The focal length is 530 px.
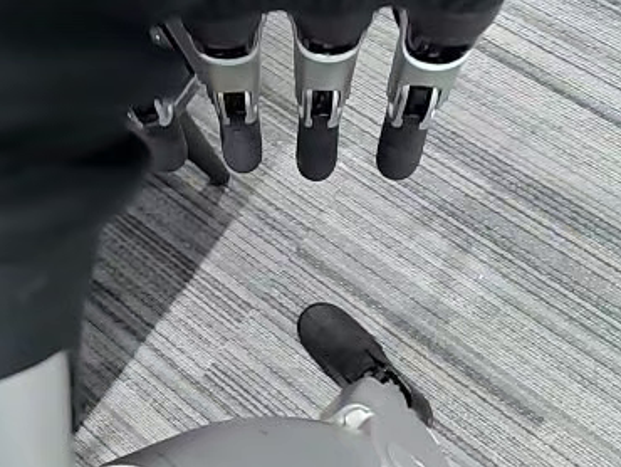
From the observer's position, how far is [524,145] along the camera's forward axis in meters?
0.63

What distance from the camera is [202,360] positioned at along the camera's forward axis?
615 millimetres

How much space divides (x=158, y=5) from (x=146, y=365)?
2.021 feet

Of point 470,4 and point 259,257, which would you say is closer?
point 470,4

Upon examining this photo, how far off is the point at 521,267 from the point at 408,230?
12.6 centimetres

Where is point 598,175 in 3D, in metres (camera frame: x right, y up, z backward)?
(0.311, 0.060, -0.611)

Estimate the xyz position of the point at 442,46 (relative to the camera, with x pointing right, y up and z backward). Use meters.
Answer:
(0.027, 0.039, -0.118)

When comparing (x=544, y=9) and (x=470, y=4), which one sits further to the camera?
(x=544, y=9)

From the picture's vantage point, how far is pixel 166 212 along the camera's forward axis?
66.7 cm

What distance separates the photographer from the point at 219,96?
0.16 meters

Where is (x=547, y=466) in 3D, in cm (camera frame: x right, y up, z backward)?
(24.5, -24.0, -54.3)

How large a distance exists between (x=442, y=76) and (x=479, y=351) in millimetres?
497

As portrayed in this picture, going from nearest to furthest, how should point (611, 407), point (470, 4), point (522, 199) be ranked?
point (470, 4) < point (611, 407) < point (522, 199)

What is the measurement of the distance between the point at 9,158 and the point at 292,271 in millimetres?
579

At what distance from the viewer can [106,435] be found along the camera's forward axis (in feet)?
1.99

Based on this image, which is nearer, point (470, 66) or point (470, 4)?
point (470, 4)

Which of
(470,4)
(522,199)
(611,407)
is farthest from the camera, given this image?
(522,199)

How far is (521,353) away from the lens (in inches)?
22.58

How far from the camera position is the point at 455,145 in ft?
2.10

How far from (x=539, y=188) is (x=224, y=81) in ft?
1.76

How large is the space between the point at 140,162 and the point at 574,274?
0.60 m

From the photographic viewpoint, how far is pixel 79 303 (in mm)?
65

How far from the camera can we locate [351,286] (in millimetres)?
613
